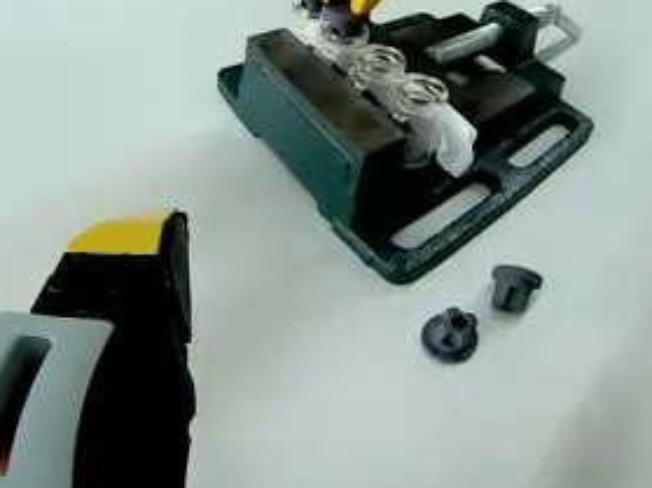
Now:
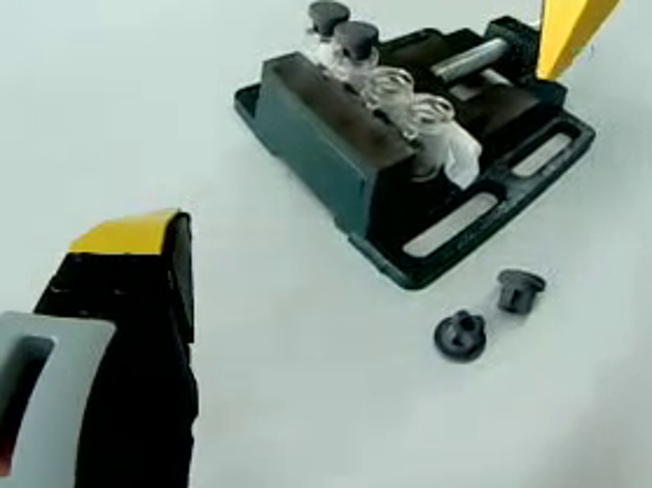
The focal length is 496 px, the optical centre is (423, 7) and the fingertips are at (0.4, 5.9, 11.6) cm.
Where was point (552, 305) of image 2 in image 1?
[548, 304]
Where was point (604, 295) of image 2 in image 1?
[601, 293]
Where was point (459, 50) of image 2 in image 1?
[453, 33]
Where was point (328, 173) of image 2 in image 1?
[312, 157]
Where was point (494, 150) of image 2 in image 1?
[488, 138]
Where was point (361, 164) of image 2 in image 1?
[347, 147]
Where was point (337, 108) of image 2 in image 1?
[324, 86]
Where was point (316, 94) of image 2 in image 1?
[302, 71]
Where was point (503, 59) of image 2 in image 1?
[499, 45]
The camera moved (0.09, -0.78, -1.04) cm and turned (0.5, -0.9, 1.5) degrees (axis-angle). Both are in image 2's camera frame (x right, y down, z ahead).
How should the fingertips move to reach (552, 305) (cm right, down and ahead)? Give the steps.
Same point in image 1: (548, 304)
Lens distortion: too large to triangulate
Estimated depth: about 16.6 cm
Right of the camera: about 5.1 cm
Down from the camera: about 11.8 cm
From the fingertips = (right, down, depth) - fingertips = (5.1, 11.8, 16.6) - (0.4, 5.9, 11.6) = (4.7, 5.9, 5.0) cm
Between the fingers? no
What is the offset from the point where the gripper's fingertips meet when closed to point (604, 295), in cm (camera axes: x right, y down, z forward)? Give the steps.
Same point in image 1: (601, 293)
Lens distortion: significant, but it mostly cancels in the depth
Corrected for the turn = (601, 293) rotated by (-0.5, 0.9, -1.5) degrees = (618, 296)
Shift in x = 618 - 604 = 14 px
Pixels from centre = 618 - 423 = 195 px
Depth = (focal length * move right - pixels from centre * move ahead) / shift = (496 * 0.09 - 195 * (-1.04)) / 14 = (44.64 - (-202.8)) / 14 = 247.44 / 14 = 17.7 cm
Right of the camera: about 7.8 cm
Down from the camera: about 12.4 cm
From the fingertips = (right, down, depth) - fingertips = (7.8, 12.4, 17.7) - (0.4, 5.9, 11.6) = (7.4, 6.5, 6.1) cm
Between the fingers? no
